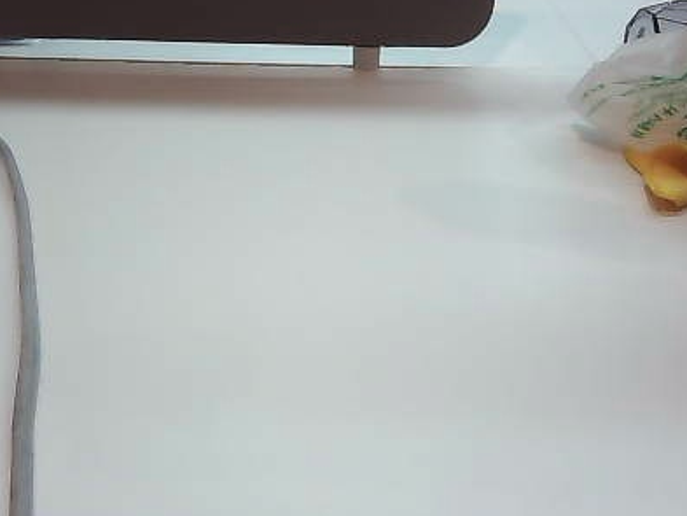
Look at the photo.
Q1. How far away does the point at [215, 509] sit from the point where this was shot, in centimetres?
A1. about 27.9 centimetres

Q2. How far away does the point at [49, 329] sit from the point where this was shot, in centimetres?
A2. about 36.4 centimetres

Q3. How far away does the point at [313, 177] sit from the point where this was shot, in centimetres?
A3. about 51.1 centimetres

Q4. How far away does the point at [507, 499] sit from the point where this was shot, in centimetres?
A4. about 28.8 centimetres

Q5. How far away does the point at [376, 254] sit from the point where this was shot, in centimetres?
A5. about 42.9 centimetres

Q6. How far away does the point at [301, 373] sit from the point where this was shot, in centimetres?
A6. about 34.4 centimetres

